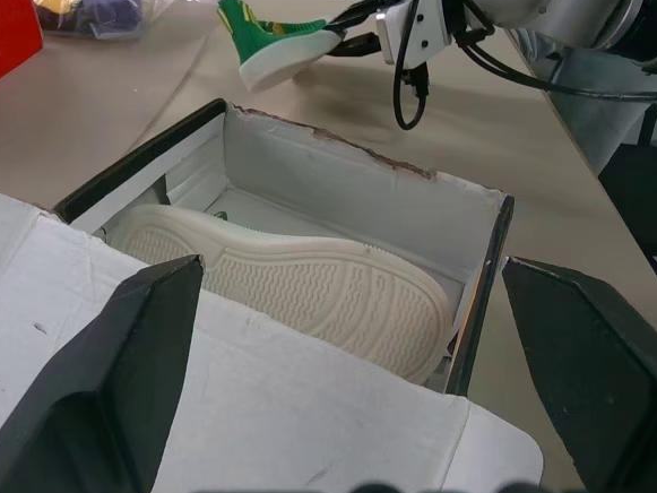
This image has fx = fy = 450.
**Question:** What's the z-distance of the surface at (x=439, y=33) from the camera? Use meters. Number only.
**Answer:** 0.321

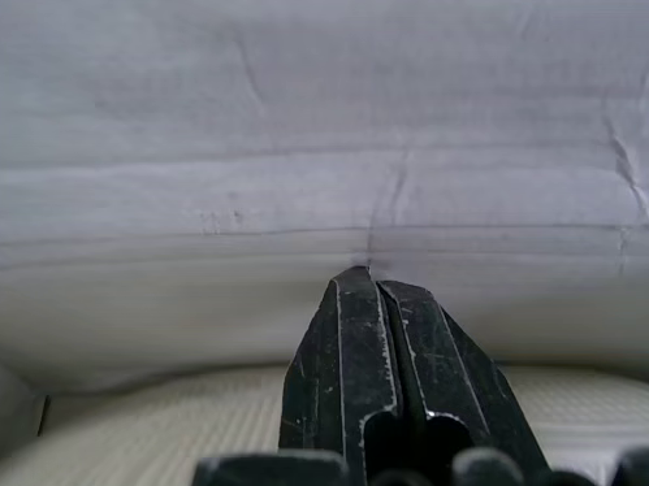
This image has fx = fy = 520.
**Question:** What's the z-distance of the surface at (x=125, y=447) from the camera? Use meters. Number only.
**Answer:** 0.120

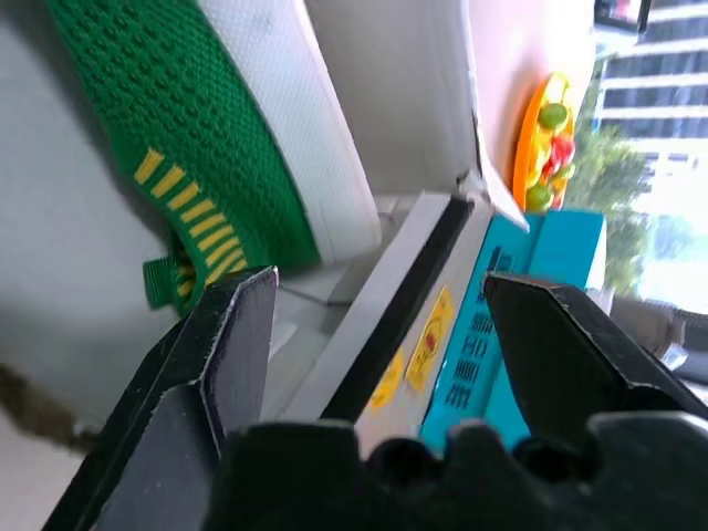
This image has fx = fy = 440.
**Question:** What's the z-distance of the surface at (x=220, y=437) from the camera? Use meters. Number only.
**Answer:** 0.066

